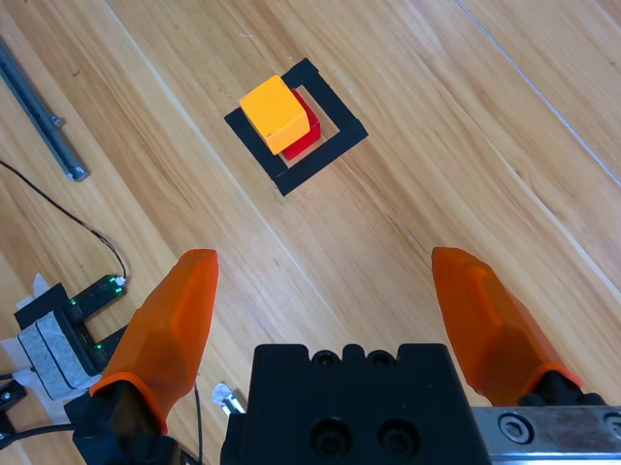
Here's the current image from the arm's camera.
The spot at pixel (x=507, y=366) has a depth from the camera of 10.1cm.
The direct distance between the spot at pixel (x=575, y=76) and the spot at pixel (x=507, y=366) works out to 38.1cm.
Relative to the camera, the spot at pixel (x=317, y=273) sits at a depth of 35.8cm.
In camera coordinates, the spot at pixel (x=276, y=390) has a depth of 7.3cm.
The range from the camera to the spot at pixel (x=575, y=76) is 36.1cm.
